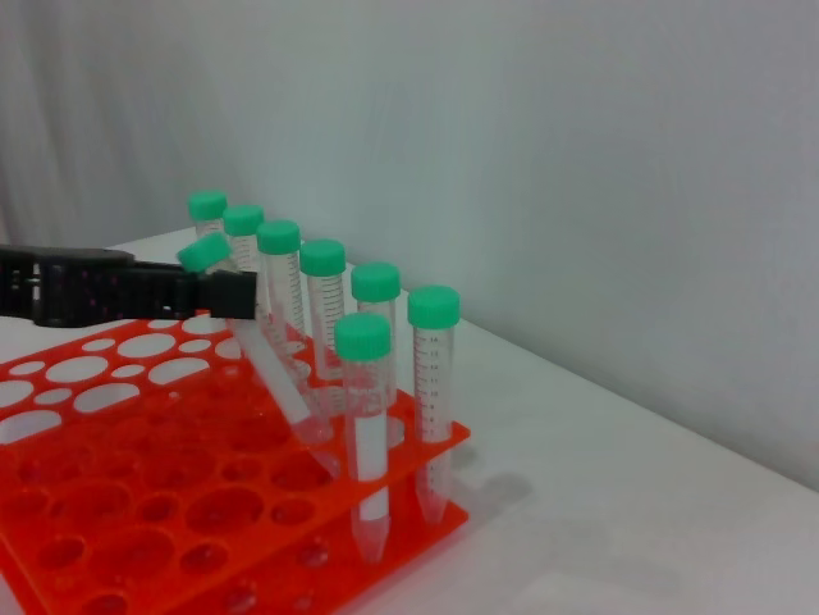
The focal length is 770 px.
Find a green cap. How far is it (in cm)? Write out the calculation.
Position in the image: (362, 333)
Edge pixels: (335, 336), (389, 336)
Apparent size = 389 - 335 = 54 px
Real size ≈ 2.0 cm
Distance from the camera = focal length * real size / apparent size = 770 * 2.0 / 54 = 28.5 cm
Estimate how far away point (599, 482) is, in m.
0.389
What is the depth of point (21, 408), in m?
0.364
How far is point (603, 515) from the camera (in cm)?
36.8
